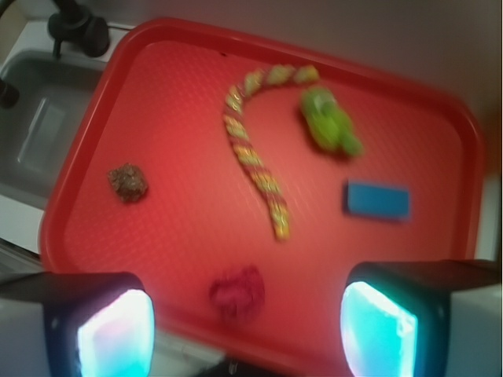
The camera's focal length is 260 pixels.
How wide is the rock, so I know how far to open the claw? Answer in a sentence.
The rock has a width of 30 millimeters.
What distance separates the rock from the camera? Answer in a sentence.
As far as I can tell, the rock is 238 millimeters from the camera.
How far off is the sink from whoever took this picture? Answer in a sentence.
Looking through the camera, the sink is about 285 millimeters away.
